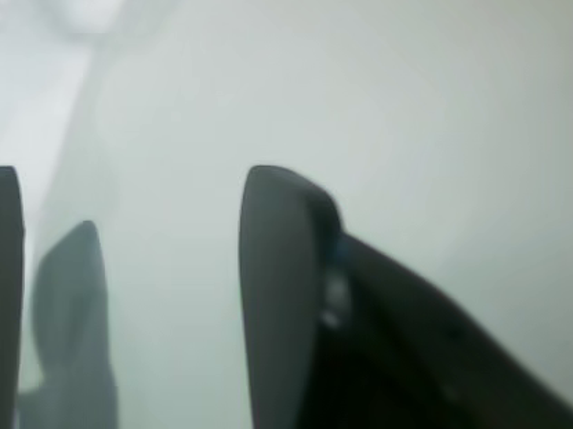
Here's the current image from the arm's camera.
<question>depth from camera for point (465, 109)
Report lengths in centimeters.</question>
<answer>I'd say 20.6 centimeters.</answer>
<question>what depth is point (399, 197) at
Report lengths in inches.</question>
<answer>It's roughly 7.9 inches from the lens.</answer>
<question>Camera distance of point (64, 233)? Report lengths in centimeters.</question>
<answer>16.5 centimeters from the camera.</answer>
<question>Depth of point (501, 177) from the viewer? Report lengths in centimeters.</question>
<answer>That's 21.3 centimeters.</answer>
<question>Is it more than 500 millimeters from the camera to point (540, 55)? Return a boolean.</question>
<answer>False</answer>
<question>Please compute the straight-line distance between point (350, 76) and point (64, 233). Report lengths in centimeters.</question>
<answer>Looks like 7.9 centimeters.</answer>
